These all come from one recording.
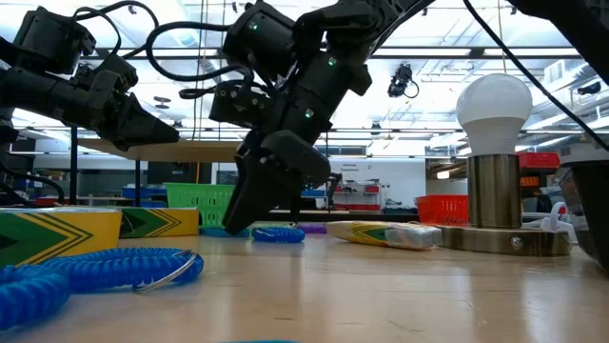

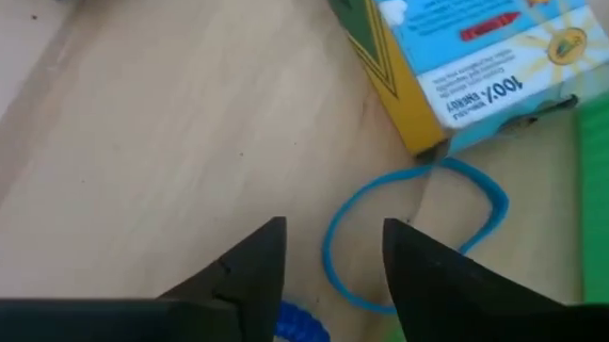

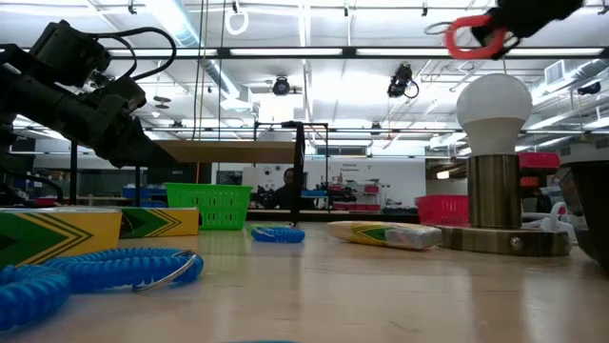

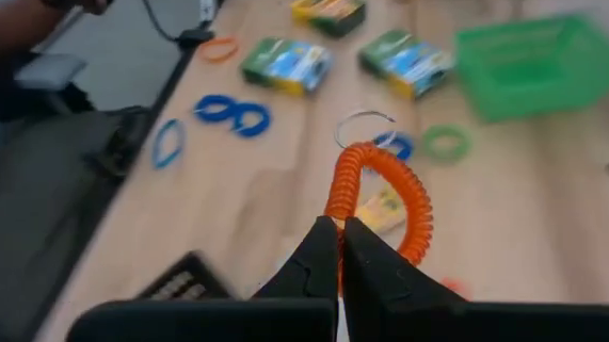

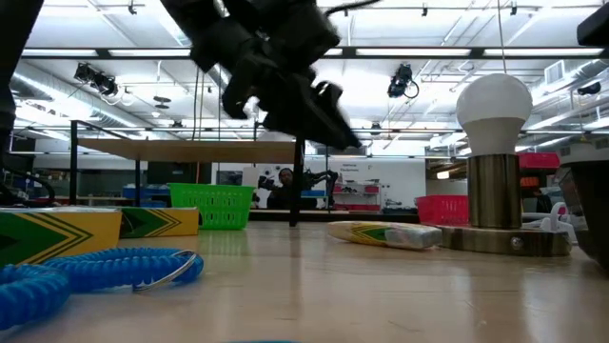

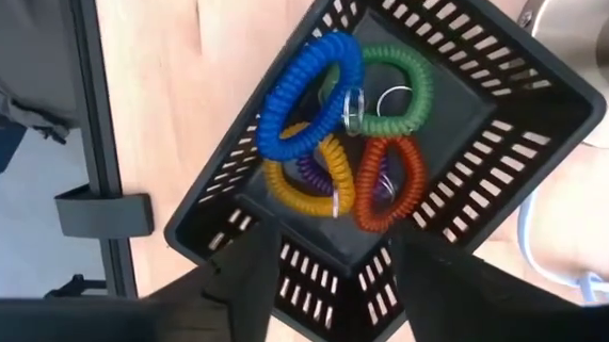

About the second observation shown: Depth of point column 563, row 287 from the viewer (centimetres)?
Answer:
That's 12.5 cm.
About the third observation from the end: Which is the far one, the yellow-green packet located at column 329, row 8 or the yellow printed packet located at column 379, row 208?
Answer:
Probably the yellow-green packet.
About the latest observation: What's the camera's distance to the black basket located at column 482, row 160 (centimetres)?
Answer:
The depth is 16.7 cm.
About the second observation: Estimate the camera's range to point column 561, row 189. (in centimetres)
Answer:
Its depth is about 13.2 cm.
